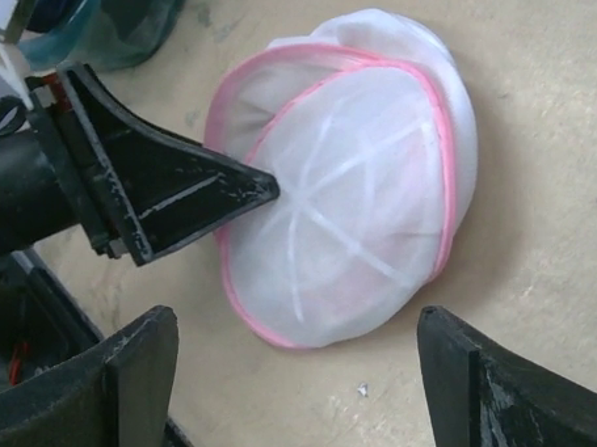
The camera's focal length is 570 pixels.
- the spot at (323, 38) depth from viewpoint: 12.2 inches
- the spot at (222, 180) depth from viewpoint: 11.4 inches
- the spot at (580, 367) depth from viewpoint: 8.7 inches
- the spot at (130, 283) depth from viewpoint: 17.0 inches
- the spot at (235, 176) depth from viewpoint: 11.5 inches
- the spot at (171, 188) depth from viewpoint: 11.1 inches
